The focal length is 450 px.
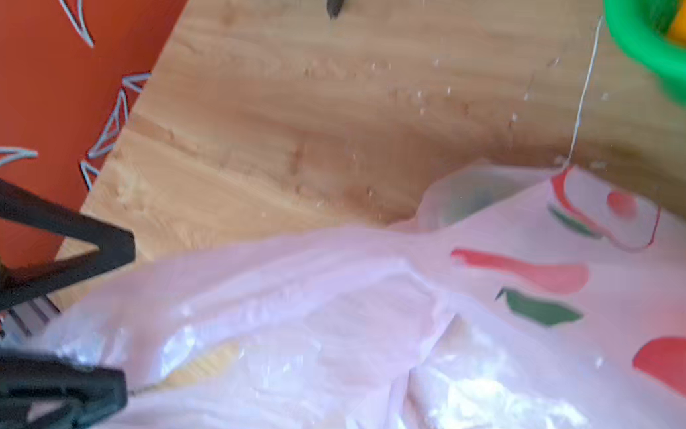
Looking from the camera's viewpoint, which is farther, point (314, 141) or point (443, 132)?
point (314, 141)

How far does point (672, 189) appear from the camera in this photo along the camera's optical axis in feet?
1.057

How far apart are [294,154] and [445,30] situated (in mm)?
196

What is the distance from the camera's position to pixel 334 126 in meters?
0.482

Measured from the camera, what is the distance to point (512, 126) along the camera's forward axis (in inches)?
15.37

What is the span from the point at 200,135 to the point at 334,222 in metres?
0.253

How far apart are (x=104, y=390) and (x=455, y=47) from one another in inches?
16.03

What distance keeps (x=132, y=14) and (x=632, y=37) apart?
64.1 centimetres

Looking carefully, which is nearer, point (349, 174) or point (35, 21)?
point (349, 174)

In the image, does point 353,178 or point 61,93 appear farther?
point 61,93

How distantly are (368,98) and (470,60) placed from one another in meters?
0.105

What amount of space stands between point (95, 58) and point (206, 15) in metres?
0.174

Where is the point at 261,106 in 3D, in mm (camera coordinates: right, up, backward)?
(-104, 125, -547)

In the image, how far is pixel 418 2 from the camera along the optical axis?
484mm

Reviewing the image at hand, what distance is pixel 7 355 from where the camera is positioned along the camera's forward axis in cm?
14.5

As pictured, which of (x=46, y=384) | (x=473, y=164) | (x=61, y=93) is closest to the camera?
(x=46, y=384)

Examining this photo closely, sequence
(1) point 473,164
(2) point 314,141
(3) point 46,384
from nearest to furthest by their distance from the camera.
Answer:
(3) point 46,384
(1) point 473,164
(2) point 314,141

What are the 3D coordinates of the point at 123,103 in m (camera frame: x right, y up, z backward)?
(-0.345, 0.161, -0.671)

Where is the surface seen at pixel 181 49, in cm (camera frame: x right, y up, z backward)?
(-25.3, 23.8, -67.3)

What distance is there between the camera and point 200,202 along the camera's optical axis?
1.770 feet

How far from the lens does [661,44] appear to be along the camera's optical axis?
0.264 metres

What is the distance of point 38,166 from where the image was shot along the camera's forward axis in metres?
0.598

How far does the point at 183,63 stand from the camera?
2.159ft
